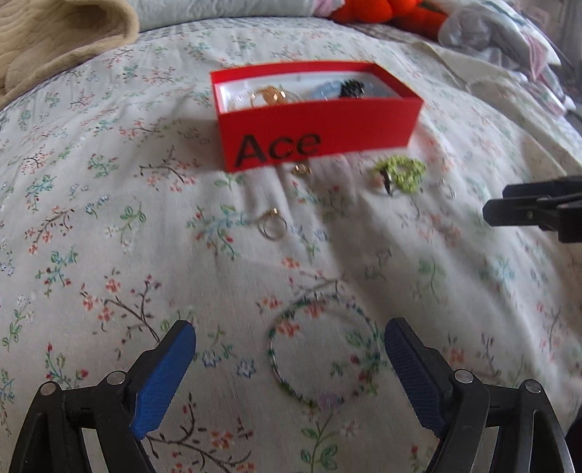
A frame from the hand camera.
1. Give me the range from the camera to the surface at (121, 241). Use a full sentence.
The z-distance from the camera to the surface at (121, 241) is 164 mm.
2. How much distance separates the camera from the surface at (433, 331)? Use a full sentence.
The distance from the camera to the surface at (433, 331) comes out to 131 mm.
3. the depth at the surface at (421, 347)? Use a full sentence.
The camera sees the surface at (421, 347) at a depth of 82 mm.
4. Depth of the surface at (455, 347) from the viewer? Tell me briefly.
The surface at (455, 347) is at a depth of 123 mm.
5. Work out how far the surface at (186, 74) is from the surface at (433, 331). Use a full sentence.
The distance separating the surface at (186, 74) and the surface at (433, 331) is roughly 486 mm.
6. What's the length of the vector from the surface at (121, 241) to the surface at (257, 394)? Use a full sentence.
The Euclidean distance from the surface at (121, 241) to the surface at (257, 394) measures 139 mm.
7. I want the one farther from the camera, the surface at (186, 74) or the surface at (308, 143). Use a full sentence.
Between the surface at (186, 74) and the surface at (308, 143), the more distant from the lens is the surface at (186, 74).
